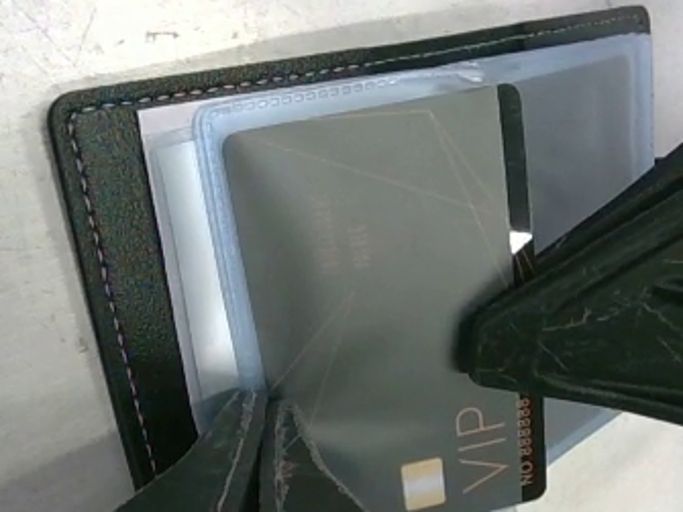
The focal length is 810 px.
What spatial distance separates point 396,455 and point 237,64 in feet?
0.27

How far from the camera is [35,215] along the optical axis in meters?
0.13

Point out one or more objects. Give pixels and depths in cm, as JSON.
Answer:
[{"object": "grey credit card", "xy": [378, 253], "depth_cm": 14.9}]

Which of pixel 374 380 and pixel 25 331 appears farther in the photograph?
pixel 374 380

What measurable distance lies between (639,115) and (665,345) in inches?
2.79

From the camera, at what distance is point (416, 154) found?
0.15 meters

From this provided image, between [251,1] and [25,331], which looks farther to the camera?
[251,1]

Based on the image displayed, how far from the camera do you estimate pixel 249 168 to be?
13.8 centimetres

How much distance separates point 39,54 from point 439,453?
10.5 centimetres

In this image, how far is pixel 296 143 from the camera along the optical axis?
0.14 meters

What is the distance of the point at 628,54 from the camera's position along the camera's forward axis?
0.19 metres

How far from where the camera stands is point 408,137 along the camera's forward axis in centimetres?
14.8

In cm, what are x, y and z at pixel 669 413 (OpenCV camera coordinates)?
(5.9, 2.8, 14.5)

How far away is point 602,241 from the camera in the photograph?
0.15 metres

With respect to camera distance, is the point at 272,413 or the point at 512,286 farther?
the point at 512,286

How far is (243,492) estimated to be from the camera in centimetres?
9.8

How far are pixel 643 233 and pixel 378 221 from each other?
4.6 cm

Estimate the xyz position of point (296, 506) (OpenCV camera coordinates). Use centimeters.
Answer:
(-0.5, 2.9, 9.0)
